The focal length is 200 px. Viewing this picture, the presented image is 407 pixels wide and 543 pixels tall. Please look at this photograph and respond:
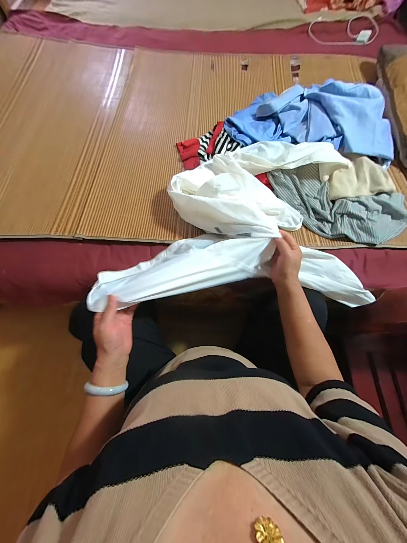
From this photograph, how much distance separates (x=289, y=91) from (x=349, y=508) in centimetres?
93.9

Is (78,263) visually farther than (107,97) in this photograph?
No

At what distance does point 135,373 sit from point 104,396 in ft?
0.29

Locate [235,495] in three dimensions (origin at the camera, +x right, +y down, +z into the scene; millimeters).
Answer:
(26, 185, 162)

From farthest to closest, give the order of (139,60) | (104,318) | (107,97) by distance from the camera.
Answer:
1. (139,60)
2. (107,97)
3. (104,318)

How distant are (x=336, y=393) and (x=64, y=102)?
1.12 m

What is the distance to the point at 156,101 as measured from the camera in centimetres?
74.7

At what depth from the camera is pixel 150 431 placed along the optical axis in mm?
217

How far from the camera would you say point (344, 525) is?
14.9 cm

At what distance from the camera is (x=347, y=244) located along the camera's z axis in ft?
1.72

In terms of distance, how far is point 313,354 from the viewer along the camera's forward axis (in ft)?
1.30

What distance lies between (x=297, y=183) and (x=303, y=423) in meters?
0.56

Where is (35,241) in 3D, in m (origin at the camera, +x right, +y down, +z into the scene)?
(-0.417, -0.074, 0.486)

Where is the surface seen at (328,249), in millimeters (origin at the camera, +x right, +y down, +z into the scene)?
(339, -60, 532)

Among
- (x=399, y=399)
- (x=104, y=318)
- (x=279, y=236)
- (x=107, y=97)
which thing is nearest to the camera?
(x=104, y=318)

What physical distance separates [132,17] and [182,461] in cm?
178.7

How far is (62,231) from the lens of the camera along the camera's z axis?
19.70 inches

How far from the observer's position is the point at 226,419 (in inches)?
9.05

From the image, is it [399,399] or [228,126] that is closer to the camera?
[399,399]

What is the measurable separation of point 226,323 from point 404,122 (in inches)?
37.62

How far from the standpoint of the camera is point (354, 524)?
0.491 feet

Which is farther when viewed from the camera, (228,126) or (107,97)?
(107,97)

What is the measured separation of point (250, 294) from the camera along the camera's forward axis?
58.3cm
